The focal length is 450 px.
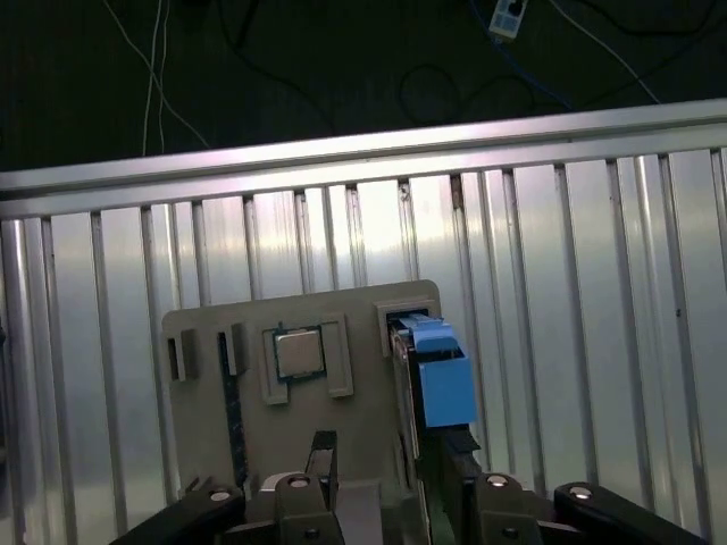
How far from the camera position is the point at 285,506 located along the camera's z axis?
0.326 feet

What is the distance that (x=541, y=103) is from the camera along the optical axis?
1.19m

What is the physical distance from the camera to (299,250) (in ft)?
1.14

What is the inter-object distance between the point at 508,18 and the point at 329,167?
1098mm

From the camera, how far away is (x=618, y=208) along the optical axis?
34.5 cm

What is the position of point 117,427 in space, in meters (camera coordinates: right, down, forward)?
(-0.188, 0.116, 0.345)

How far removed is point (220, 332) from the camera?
31.2 cm

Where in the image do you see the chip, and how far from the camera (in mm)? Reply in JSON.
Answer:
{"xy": [301, 354], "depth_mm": 324}

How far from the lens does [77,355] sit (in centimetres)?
34.5

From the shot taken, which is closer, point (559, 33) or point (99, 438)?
point (99, 438)

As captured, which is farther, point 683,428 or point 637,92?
point 637,92

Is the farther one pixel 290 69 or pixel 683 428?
pixel 290 69

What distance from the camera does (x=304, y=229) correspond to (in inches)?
13.81

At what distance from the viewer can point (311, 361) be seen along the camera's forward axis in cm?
32.5

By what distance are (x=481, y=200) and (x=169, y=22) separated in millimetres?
1215

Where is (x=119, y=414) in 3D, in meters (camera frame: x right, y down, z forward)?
(-0.185, 0.106, 0.343)

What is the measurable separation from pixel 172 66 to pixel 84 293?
1064 mm

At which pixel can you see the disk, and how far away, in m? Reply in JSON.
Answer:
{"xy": [437, 379], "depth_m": 0.181}

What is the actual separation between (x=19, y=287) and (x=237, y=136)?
923 millimetres

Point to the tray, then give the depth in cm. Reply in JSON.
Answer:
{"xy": [227, 312], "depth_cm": 33.5}
